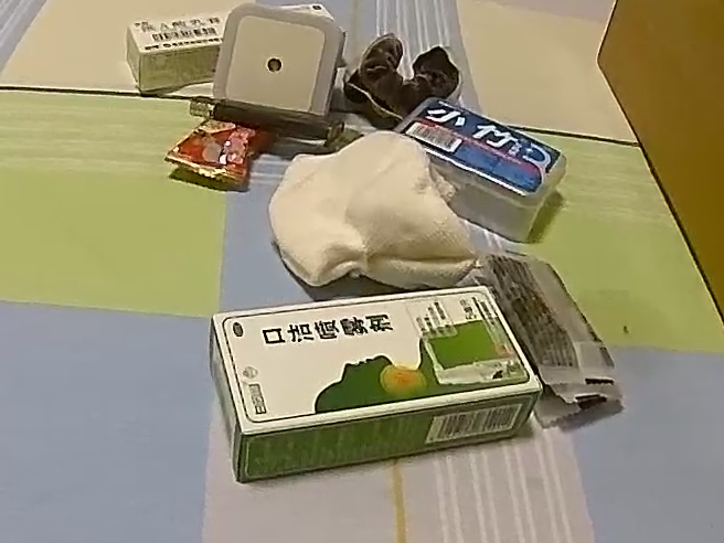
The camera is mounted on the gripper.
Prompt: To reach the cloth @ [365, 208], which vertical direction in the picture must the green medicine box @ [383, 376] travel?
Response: up

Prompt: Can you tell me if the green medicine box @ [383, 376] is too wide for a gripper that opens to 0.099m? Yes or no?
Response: no

